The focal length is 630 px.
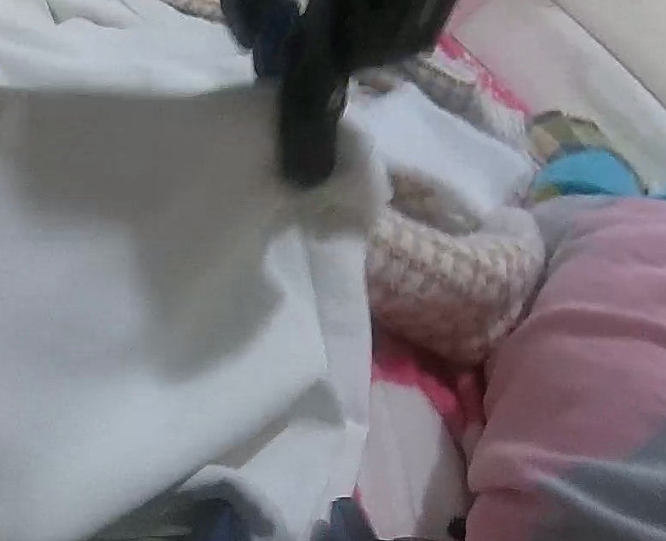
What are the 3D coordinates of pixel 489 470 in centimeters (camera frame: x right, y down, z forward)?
(5.4, 6.7, 20.3)

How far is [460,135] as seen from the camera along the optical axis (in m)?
0.411

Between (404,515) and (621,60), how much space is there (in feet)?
3.366

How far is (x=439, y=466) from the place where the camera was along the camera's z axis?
250 millimetres

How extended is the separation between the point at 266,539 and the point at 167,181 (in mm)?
90

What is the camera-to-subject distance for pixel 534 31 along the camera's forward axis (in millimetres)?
1074

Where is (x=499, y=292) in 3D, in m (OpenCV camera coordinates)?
(0.078, 0.009, 0.290)

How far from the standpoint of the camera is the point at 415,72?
1.471 ft

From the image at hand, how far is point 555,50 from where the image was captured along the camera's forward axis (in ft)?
3.456

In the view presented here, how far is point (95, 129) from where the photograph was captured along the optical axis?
0.501ft

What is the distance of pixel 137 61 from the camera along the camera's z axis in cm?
27.4

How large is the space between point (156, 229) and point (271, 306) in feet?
0.114

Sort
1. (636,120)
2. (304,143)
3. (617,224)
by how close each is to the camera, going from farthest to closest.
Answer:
(636,120) > (617,224) > (304,143)

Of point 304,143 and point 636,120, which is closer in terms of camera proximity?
point 304,143

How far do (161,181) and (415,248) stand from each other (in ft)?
0.464

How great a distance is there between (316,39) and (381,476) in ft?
0.511

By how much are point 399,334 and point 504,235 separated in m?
0.079

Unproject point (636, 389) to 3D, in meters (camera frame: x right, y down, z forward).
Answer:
(0.094, 0.034, 0.176)

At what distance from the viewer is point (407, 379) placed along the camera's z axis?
27.8 cm

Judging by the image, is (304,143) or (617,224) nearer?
(304,143)

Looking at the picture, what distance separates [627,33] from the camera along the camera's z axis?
98.3cm

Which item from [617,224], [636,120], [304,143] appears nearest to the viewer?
[304,143]

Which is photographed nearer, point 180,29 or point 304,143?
point 304,143
